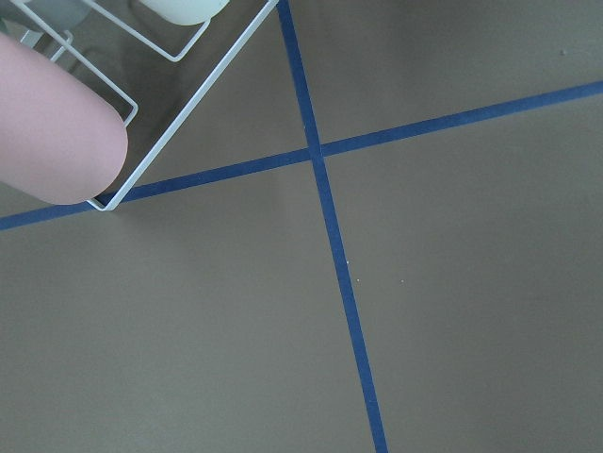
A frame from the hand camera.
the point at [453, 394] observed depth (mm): 354
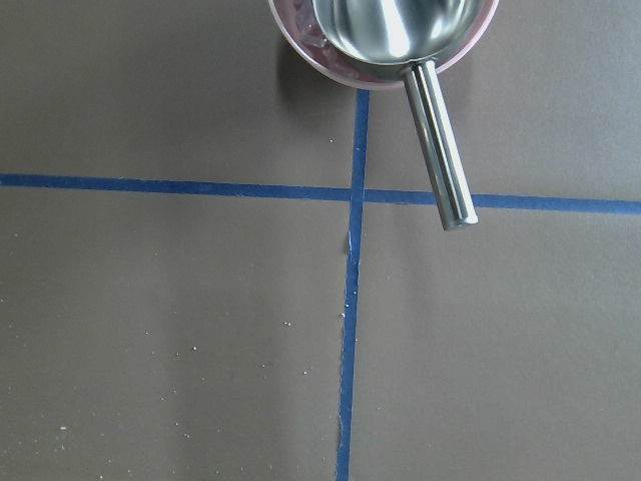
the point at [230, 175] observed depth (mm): 365
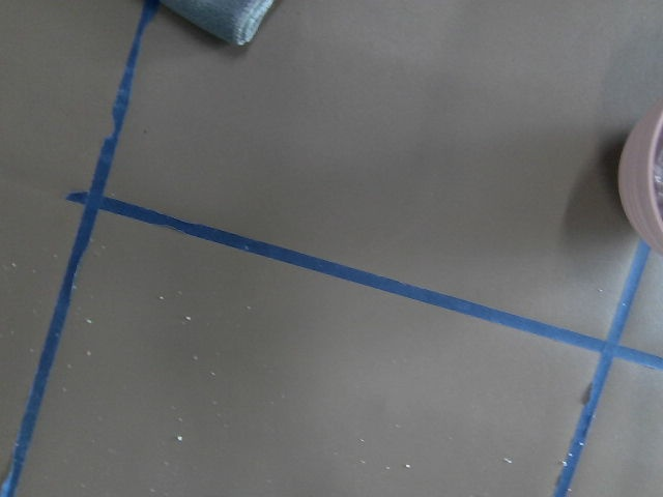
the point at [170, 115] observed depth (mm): 338
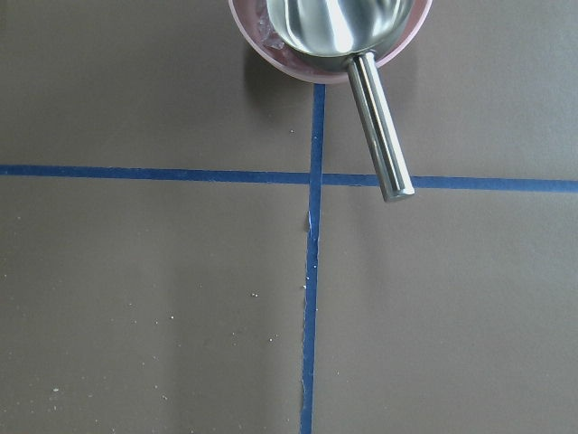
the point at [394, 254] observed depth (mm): 360
